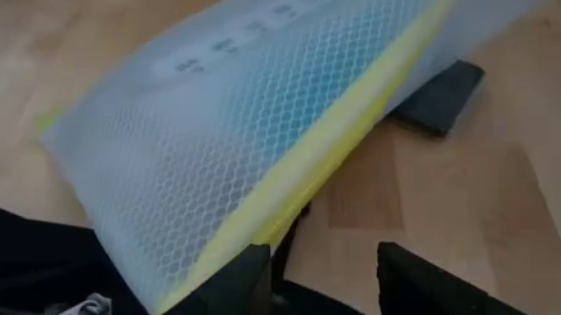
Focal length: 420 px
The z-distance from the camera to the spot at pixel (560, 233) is 23.2 cm.
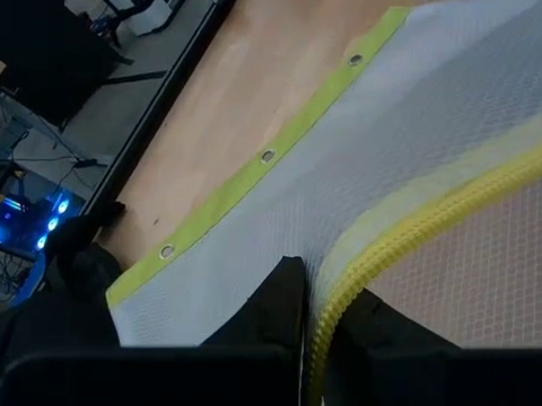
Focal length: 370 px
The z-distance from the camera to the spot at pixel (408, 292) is 19.3 cm.
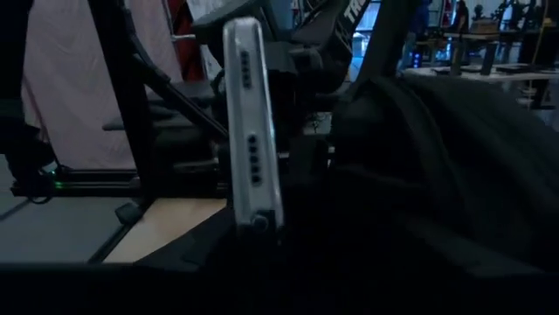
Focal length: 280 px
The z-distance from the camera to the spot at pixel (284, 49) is 21.6 cm.
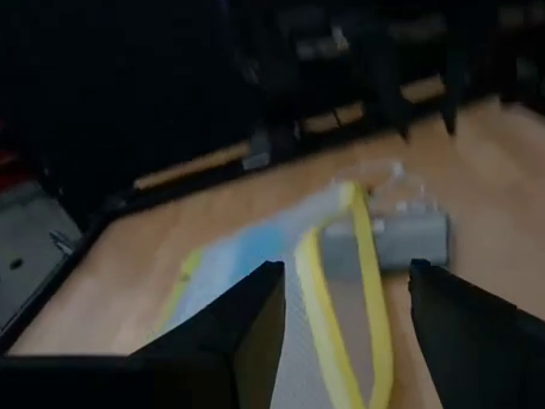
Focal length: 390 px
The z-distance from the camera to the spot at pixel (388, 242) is 36.6 cm.
